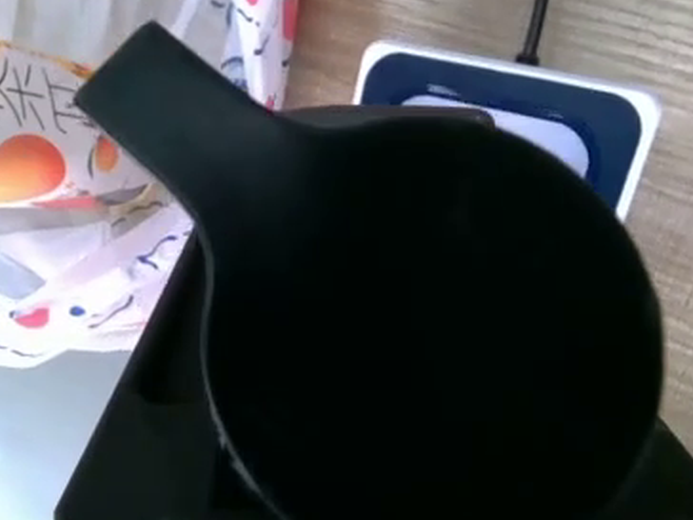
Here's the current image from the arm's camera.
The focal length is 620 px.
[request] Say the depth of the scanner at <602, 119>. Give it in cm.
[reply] About 19.4 cm from the camera.
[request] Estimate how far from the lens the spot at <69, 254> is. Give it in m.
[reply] The camera is 0.337 m from the spot at <69, 254>.
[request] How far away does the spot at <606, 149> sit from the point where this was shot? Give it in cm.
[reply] Close to 19.5 cm.
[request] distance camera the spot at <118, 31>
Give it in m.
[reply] The camera is 0.307 m from the spot at <118, 31>.
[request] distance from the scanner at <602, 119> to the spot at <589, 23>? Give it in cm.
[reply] About 8.3 cm, straight-line.
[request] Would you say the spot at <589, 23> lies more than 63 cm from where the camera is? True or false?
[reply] False.
